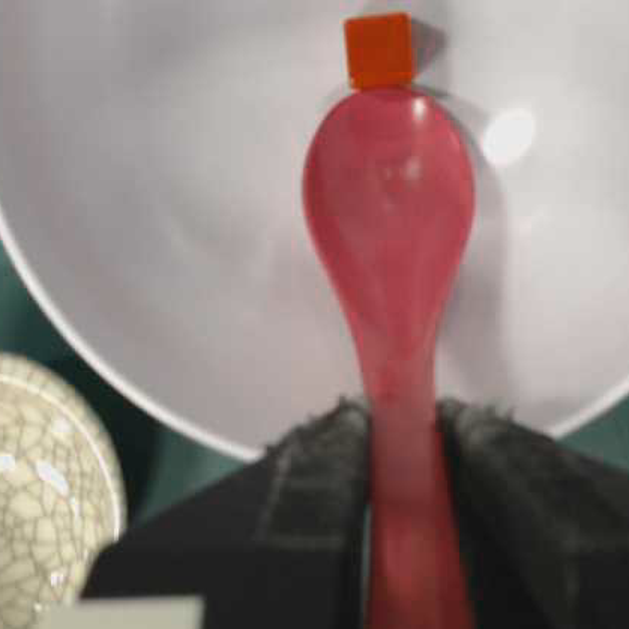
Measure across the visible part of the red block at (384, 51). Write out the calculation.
Physical span ≈ 1.5 cm
Opposite edges: (345, 55), (414, 48)
Apparent span = sqrt((414 - 345)^2 + (55 - 48)^2) = 69 px
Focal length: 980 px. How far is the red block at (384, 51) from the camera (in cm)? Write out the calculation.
Depth = focal length * physical span / apparent span = 980 * 1.5 / 69 = 21.3 cm
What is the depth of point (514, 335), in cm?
21.6
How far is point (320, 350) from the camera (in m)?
0.224
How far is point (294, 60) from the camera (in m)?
0.233
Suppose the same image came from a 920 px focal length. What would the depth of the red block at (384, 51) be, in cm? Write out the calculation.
Depth = focal length * physical span / apparent span = 920 * 1.5 / 69 = 20.0 cm
